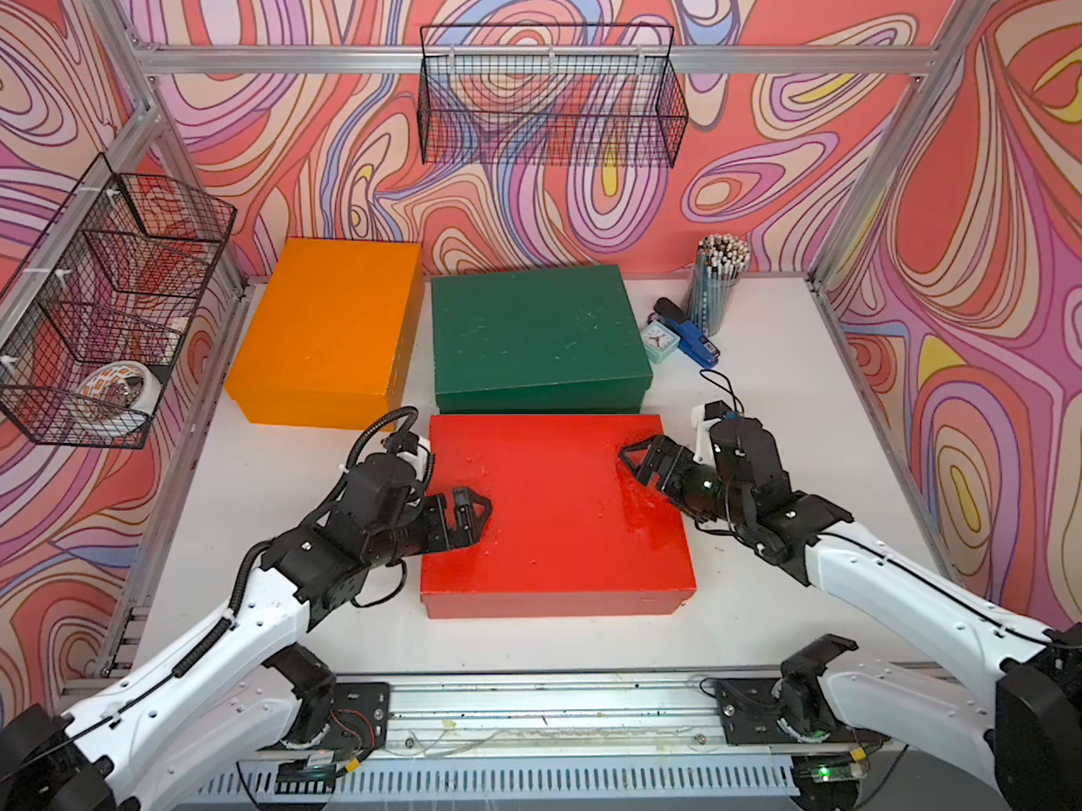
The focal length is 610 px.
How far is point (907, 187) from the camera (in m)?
1.018
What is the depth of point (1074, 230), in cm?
70.6
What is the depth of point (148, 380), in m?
0.727
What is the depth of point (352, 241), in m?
1.202
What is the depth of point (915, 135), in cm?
98.7
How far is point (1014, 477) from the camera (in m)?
0.788
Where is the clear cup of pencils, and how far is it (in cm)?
(722, 259), 100.7 cm
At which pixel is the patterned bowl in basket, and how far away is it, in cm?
(113, 401), 70.6 cm
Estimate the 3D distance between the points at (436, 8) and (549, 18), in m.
0.165
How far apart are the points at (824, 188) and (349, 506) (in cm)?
100.2
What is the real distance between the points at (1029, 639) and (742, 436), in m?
0.271
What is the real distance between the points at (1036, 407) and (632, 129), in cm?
68.1
